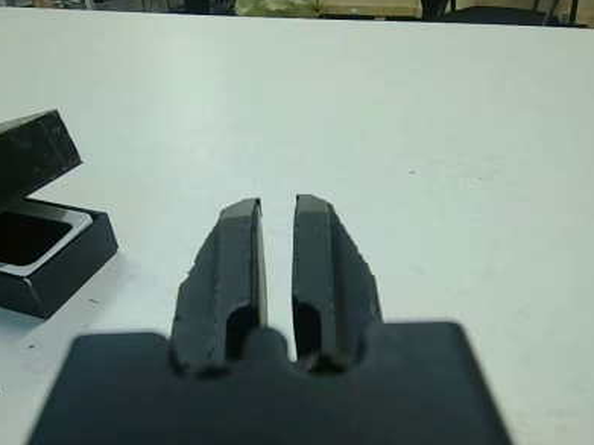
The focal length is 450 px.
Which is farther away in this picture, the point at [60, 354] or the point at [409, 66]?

the point at [409, 66]

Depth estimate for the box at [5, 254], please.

Its depth is about 0.181 metres.

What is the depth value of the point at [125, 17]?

Approximately 0.696 metres.

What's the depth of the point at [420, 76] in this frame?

The depth is 0.419 metres.

